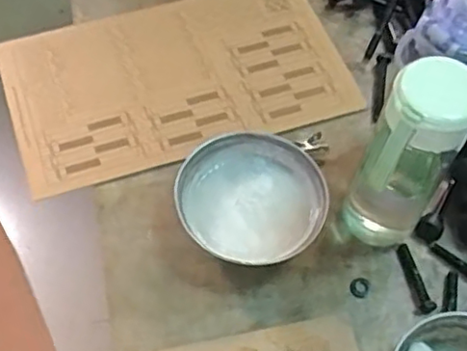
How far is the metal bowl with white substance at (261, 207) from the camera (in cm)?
63.1
